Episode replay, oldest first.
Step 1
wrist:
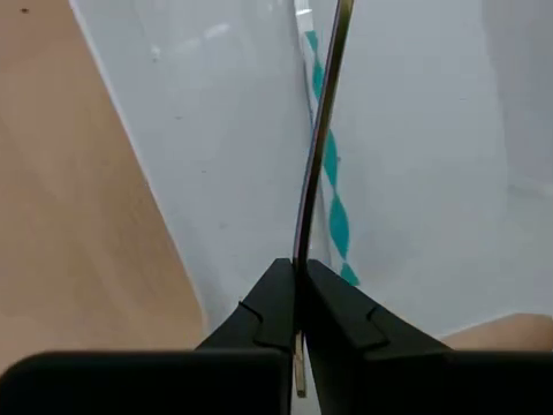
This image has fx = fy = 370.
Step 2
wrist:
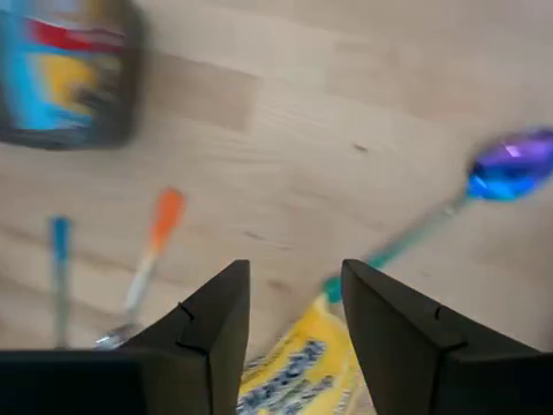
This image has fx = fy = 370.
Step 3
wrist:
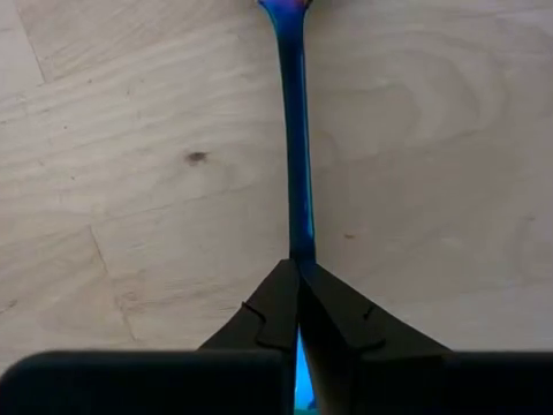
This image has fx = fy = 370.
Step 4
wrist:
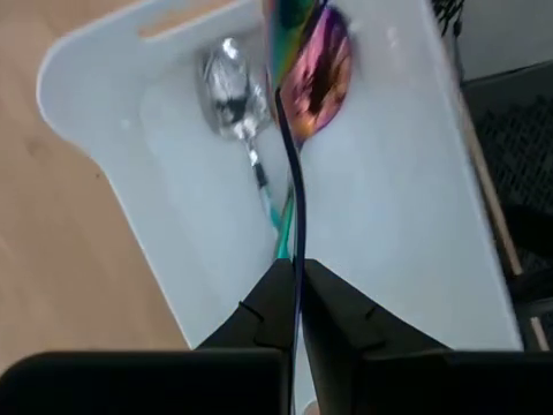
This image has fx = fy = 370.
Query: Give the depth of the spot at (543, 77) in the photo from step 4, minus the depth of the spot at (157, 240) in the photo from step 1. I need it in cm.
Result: 31.7
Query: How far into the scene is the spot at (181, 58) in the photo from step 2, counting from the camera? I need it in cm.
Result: 30.9
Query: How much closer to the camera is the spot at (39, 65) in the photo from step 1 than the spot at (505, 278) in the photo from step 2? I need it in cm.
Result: 16.5
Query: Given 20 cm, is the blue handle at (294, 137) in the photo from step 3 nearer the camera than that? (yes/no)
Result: yes
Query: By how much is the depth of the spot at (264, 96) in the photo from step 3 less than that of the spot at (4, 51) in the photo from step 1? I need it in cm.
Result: 2.7
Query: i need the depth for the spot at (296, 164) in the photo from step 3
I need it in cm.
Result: 11.0
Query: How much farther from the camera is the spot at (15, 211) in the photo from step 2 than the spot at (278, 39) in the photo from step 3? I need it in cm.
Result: 22.7
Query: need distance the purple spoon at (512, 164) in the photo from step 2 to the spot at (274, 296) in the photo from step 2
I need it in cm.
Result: 20.9
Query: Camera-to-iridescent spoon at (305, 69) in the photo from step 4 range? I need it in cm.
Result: 18.6
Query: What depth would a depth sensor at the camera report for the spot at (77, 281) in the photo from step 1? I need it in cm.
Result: 15.7
